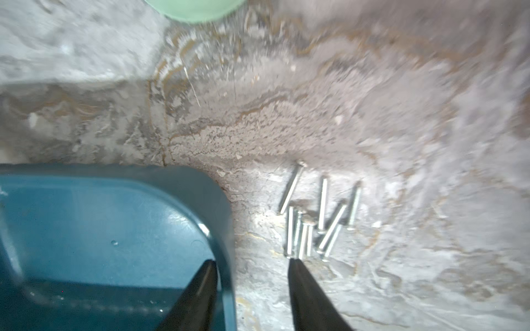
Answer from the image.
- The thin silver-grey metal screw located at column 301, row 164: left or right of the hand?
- From what I can see, right.
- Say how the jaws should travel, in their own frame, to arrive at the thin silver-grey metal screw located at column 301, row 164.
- Shift 3.3 centimeters right, 2.6 centimeters up and 6.0 centimeters forward.
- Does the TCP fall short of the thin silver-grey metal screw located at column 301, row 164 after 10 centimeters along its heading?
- no
